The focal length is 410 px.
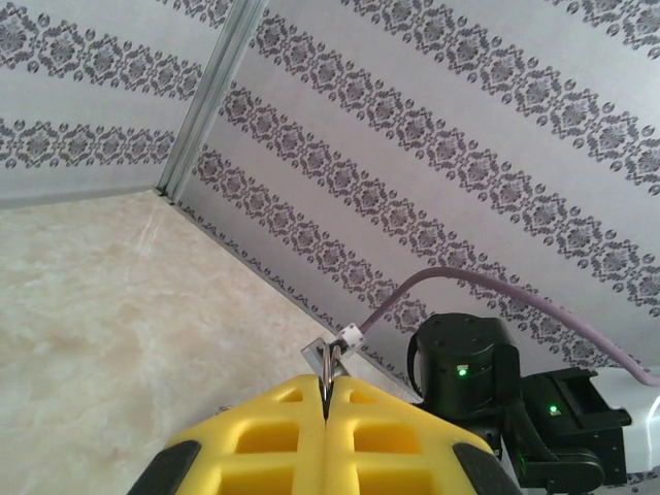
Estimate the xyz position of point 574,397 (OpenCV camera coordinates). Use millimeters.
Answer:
(184, 107, 292)

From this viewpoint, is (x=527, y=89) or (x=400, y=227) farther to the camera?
(x=400, y=227)

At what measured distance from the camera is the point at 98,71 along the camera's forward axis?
1.815 ft

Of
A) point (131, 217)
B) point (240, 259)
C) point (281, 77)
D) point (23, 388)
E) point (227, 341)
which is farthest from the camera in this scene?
point (240, 259)

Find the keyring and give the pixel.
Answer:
(330, 368)

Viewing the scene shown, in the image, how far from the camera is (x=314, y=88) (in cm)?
69.3

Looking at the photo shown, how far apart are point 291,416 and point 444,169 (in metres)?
0.629

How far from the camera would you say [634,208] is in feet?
1.866

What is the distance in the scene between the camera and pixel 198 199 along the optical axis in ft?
2.718

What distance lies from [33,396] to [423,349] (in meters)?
0.335

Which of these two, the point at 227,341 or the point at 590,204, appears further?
the point at 590,204

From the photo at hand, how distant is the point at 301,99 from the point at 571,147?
0.431 metres

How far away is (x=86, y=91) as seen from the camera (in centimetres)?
55.5

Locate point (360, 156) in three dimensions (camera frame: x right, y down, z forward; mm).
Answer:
(64, -161, 691)

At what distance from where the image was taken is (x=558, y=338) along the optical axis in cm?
64.0

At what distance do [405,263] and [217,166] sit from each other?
1.341ft

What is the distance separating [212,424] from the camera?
0.070 metres

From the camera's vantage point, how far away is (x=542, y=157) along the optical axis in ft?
1.951
